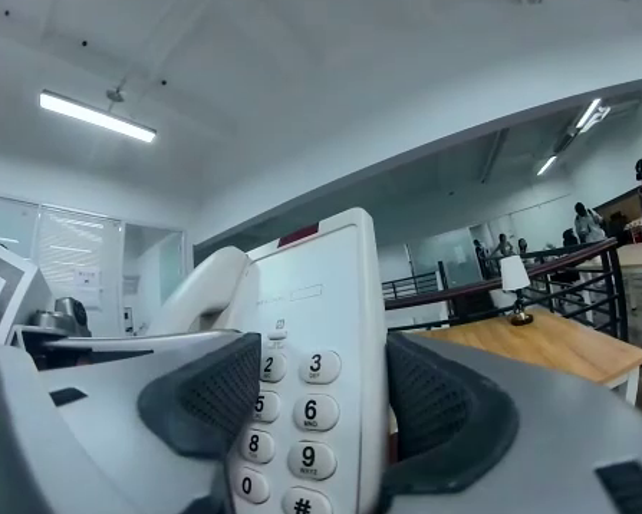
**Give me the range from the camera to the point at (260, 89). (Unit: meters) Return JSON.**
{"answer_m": 2.25}

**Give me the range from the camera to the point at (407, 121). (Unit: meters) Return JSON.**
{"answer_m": 1.59}

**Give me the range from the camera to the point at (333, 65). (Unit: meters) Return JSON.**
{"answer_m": 1.94}

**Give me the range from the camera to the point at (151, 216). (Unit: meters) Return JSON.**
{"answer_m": 2.70}

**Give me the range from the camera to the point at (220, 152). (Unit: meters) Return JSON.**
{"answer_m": 3.08}

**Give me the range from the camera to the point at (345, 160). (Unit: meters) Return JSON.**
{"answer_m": 1.91}

